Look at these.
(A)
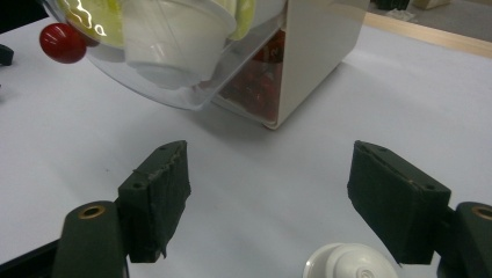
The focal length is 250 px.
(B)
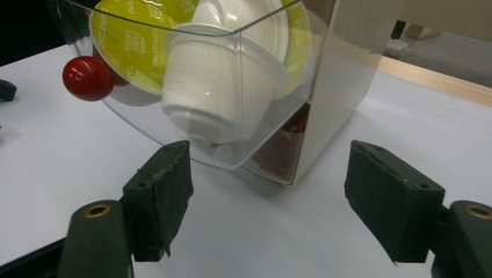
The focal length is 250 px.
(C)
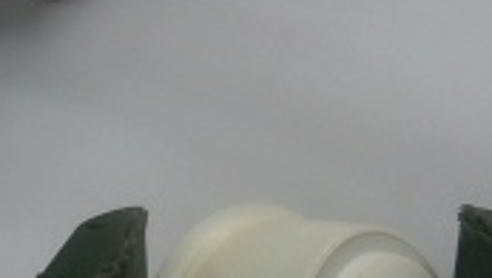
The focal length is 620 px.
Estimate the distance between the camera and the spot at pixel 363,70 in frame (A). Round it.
29 cm
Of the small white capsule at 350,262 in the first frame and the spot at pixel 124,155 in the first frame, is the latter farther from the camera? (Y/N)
Y
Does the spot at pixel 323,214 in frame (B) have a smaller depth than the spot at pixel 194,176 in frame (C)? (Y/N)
N
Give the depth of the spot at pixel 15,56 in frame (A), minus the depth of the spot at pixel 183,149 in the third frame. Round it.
17 cm
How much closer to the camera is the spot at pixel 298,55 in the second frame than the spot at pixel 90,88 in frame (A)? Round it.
17 cm
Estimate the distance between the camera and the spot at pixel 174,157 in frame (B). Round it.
8 cm
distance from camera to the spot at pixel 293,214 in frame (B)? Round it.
21 cm
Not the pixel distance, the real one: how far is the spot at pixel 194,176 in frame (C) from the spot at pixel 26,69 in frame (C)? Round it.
7 cm
